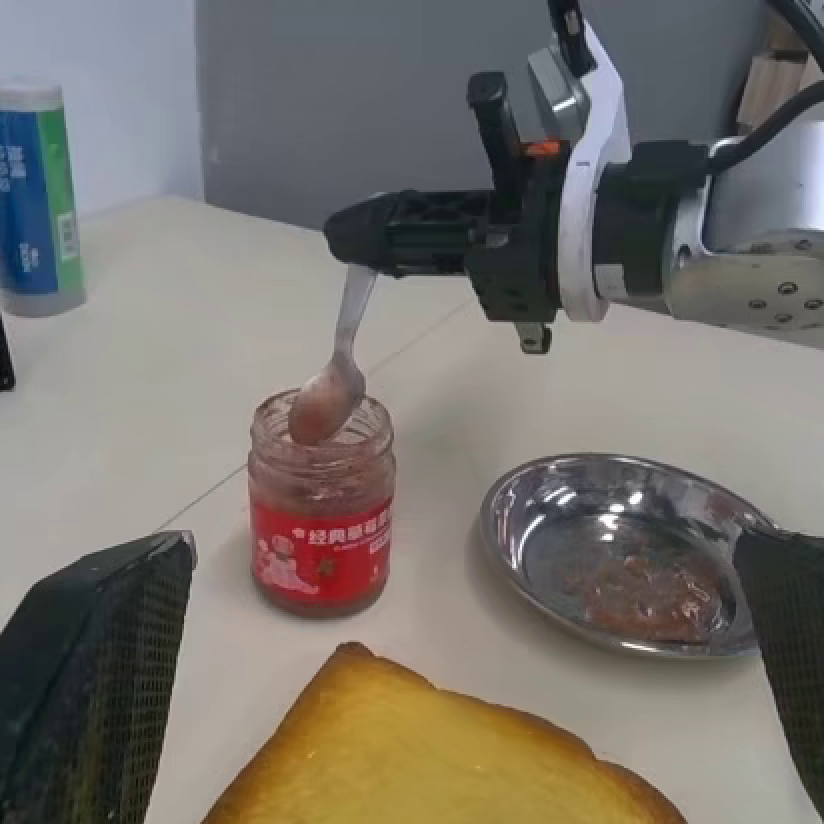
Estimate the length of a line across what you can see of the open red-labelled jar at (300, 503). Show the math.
True size ≈ 5.3 cm
Endpoints: (251, 503), (391, 503)
Apparent size = 391 − 251 = 140 px
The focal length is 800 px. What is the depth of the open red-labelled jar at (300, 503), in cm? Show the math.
Depth = focal length × true size ÷ apparent size = 800 × 5.3 ÷ 140 = 30.3 cm
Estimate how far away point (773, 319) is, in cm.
27.1
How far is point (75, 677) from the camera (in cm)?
6.5
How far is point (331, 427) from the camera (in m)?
0.292
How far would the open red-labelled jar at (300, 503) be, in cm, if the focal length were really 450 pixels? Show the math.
Depth = focal length × true size ÷ apparent size = 450 × 5.3 ÷ 140 = 17.0 cm
